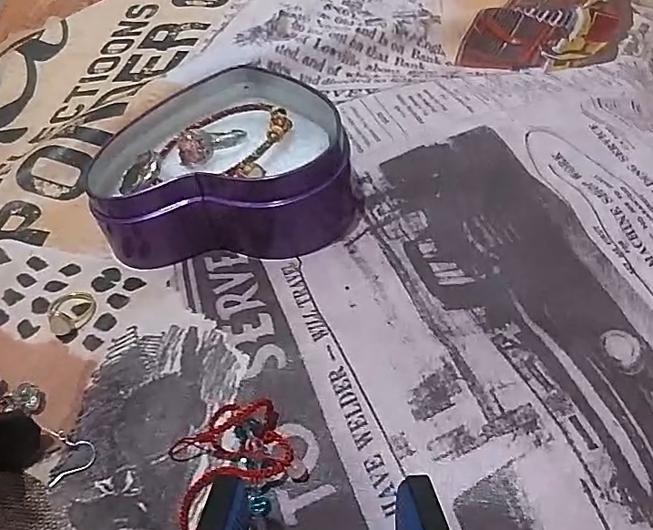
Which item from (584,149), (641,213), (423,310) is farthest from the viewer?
(584,149)

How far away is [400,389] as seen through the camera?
0.149 meters

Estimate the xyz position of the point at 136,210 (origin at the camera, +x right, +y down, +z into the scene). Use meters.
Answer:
(-0.067, -0.021, 0.191)

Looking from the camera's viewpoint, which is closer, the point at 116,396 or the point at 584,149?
the point at 116,396

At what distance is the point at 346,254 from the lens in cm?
19.5

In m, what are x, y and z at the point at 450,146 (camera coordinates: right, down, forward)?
(0.052, -0.051, 0.231)

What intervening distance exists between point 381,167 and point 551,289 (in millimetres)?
89

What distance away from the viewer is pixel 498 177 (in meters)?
0.213

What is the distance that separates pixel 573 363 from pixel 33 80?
0.341 metres

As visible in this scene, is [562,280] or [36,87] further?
[36,87]

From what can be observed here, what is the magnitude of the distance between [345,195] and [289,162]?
23 millimetres

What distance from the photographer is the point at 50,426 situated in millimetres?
156

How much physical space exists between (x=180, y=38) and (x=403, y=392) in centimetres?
26.9

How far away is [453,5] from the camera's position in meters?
0.356

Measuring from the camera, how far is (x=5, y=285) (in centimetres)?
20.3

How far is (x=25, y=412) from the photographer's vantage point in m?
0.159

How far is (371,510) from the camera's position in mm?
124

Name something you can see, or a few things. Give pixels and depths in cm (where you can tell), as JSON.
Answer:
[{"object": "purple heart-shaped tin", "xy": [233, 219], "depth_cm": 19.4}, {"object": "gold ring", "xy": [71, 311]}]
